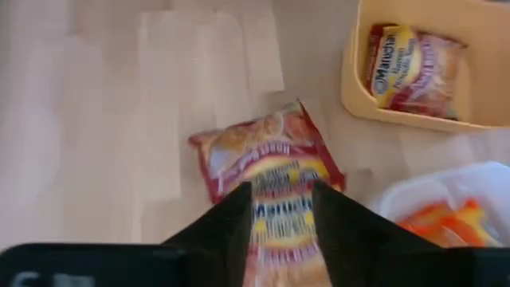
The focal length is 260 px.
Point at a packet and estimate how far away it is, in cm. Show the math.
Pixel: (415, 56)
Opposite edges: (367, 64), (456, 76)
Size in the image = sqrt((456 - 367)**2 + (76 - 64)**2) = 90 px
True size ~ 12.1 cm
Depth = focal length * true size / size in the image = 260 * 12.1 / 90 = 35.0 cm
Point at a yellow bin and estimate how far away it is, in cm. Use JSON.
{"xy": [472, 21], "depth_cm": 30.2}
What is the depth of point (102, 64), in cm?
34.4
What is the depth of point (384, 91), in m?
0.330
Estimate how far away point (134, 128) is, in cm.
32.7
